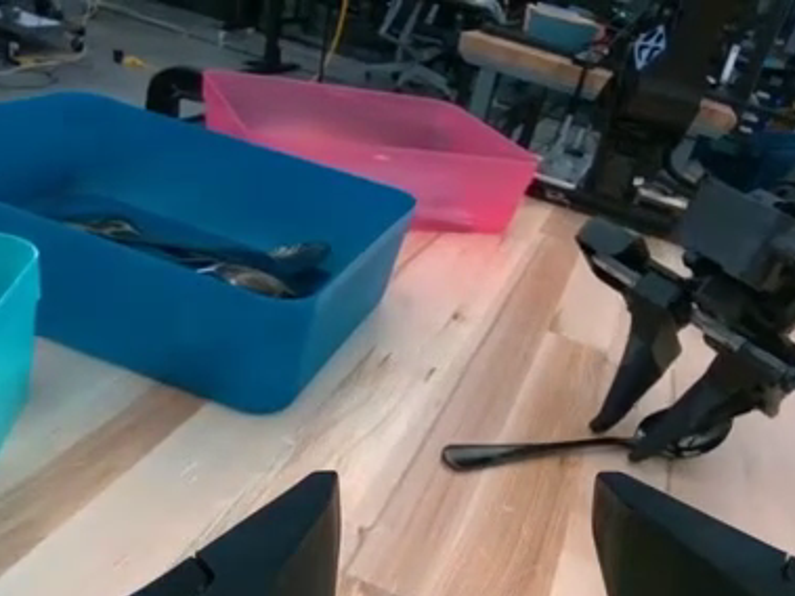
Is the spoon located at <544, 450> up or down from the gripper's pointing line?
Down
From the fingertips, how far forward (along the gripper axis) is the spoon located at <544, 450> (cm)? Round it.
Around 21 cm
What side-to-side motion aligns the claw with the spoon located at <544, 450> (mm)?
59 mm to the right
